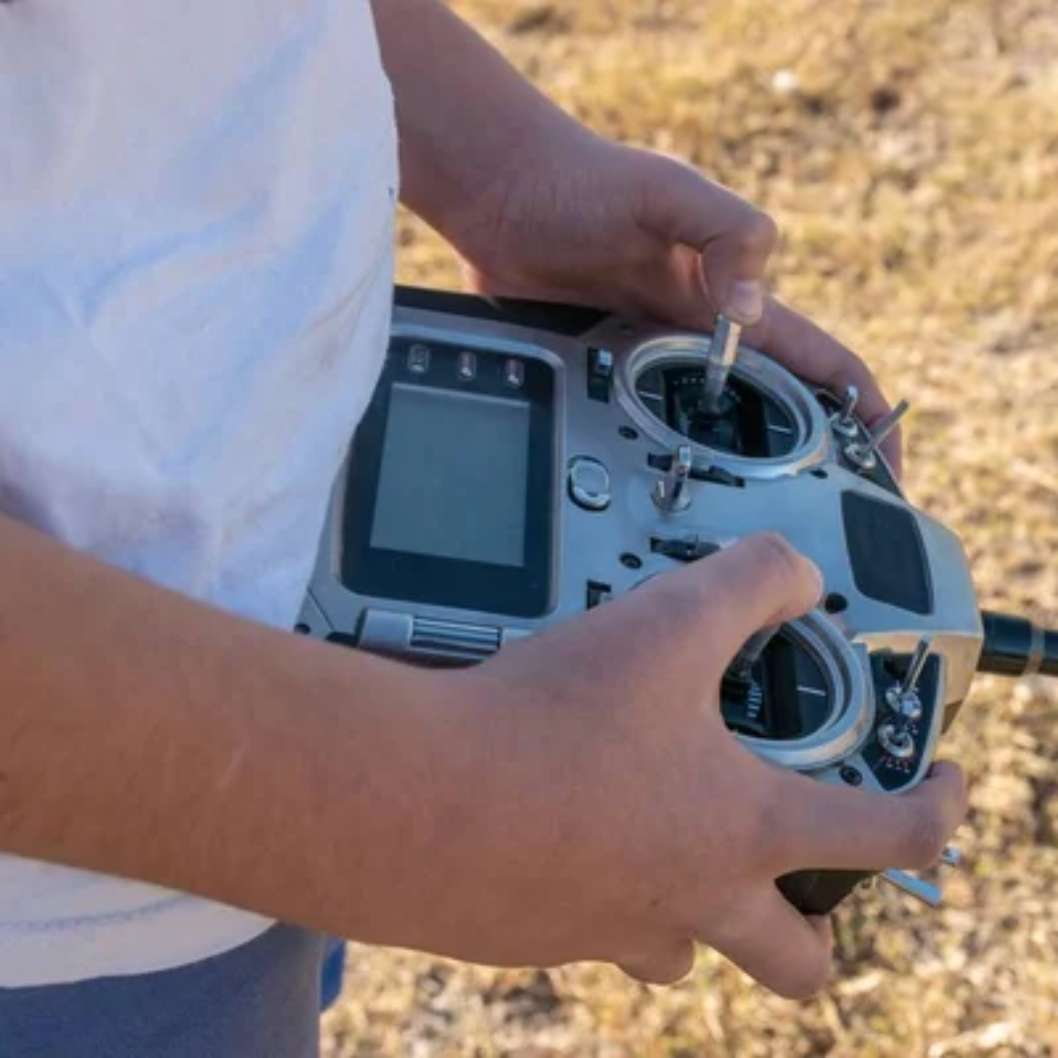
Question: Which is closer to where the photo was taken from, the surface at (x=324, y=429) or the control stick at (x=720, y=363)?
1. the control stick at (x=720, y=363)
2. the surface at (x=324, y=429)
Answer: 2

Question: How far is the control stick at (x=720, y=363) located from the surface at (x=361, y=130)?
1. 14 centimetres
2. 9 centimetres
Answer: 1

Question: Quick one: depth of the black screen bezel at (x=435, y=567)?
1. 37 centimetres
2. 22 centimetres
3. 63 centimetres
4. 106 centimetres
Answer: 3

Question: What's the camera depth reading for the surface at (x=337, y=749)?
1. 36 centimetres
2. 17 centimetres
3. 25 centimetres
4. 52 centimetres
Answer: 4

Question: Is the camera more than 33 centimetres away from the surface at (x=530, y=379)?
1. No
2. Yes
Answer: 2

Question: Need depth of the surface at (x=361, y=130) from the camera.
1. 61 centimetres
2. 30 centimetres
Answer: 1

